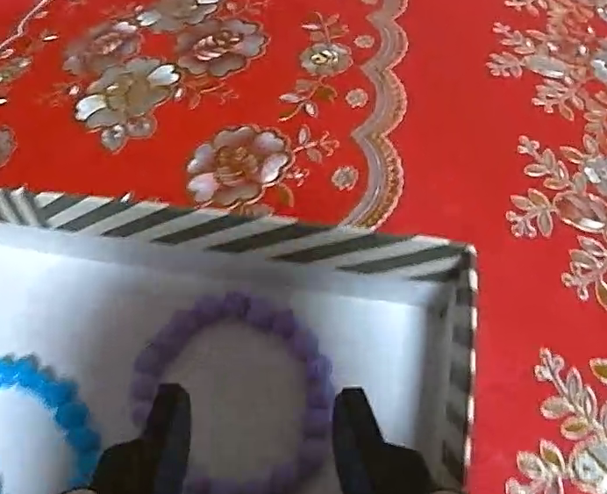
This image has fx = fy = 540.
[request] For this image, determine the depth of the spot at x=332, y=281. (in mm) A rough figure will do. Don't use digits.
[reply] one hundred seventy-three millimetres
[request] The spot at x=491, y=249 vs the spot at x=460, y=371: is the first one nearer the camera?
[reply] no
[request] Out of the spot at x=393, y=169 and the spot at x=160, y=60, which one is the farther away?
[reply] the spot at x=160, y=60
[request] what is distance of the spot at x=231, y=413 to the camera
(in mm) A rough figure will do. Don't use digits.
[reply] one hundred fifty-nine millimetres
